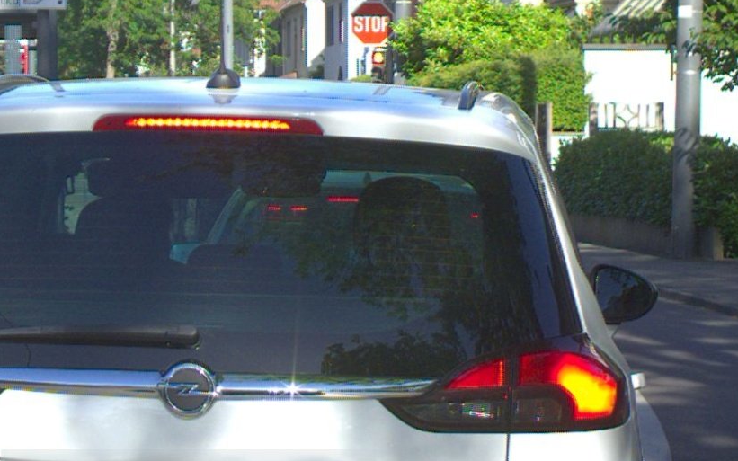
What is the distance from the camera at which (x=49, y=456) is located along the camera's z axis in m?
5.84

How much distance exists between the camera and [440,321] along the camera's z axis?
5.82 m

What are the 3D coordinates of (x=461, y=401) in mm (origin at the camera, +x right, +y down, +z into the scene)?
(174, 319, 5838)

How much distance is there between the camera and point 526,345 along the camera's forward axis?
5784 mm

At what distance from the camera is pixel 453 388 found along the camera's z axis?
230 inches

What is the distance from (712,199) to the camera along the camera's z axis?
34.9 metres

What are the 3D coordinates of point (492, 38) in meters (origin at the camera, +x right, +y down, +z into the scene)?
(2.25, -3.51, 56.79)

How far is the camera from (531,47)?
165ft

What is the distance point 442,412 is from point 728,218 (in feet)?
95.8

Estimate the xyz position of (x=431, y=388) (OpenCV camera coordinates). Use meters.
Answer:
(0.12, 0.30, 5.84)

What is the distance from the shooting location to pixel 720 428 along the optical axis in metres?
16.5

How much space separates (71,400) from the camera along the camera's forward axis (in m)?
5.85

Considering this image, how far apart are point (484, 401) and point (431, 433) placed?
0.12 meters

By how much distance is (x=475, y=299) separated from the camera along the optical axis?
590 cm
